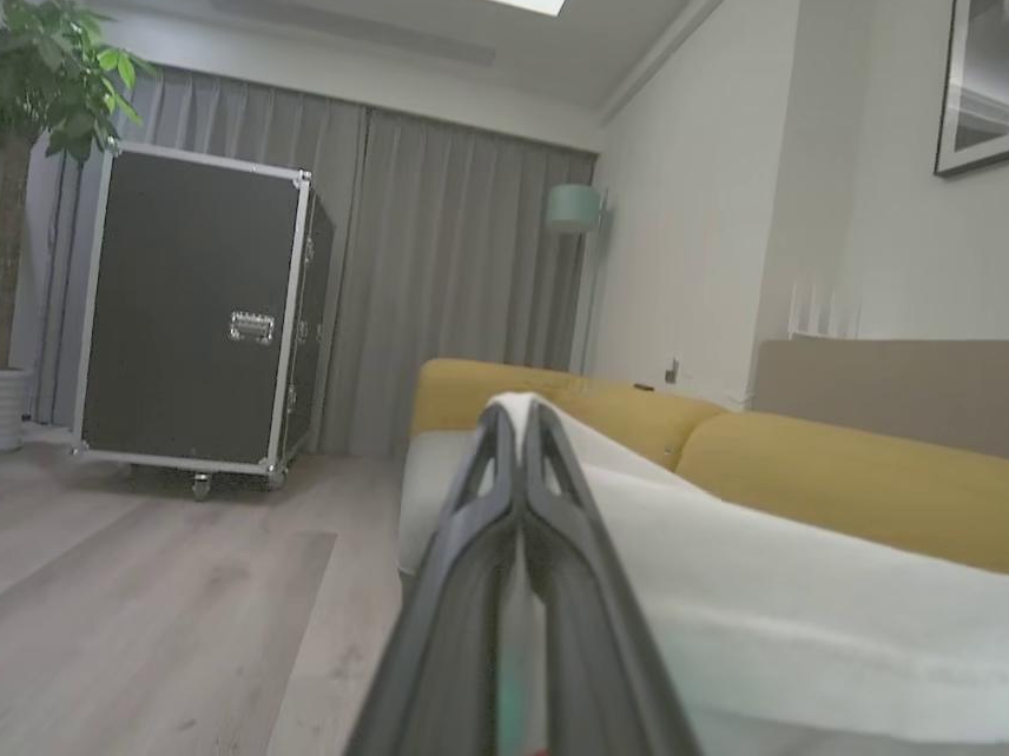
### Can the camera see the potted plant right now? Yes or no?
yes

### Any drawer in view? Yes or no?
no

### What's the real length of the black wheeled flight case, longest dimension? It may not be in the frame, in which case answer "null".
1.16 metres

